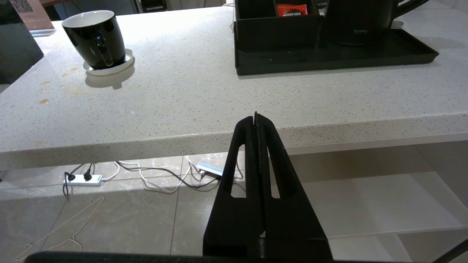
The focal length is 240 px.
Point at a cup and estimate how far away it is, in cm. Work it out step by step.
Position in the image: (95, 38)
Edge pixels: (76, 50), (121, 32)
Size in pixels = sqrt((121 - 76)^2 + (50 - 32)^2) = 48 px
Actual size: about 8.5 cm
Distance = focal length * actual size / size in pixels = 240 * 8.5 / 48 = 42.5 cm
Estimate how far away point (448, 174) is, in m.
0.671
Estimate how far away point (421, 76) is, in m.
0.398
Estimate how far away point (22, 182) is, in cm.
135.4
